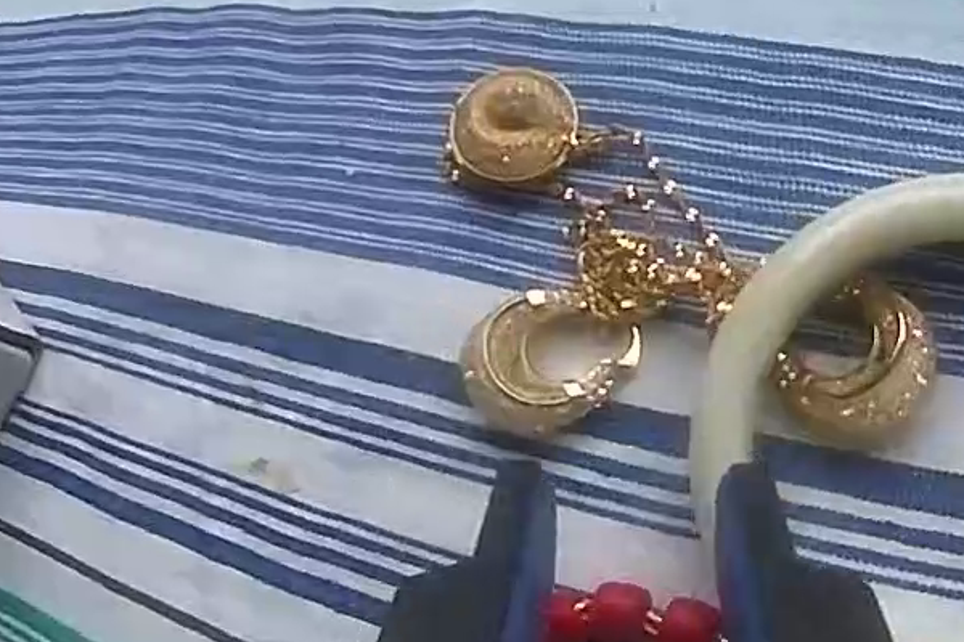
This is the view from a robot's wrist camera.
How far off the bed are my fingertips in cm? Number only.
1.6
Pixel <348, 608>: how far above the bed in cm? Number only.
0.0
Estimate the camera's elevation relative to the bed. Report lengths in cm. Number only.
14.5
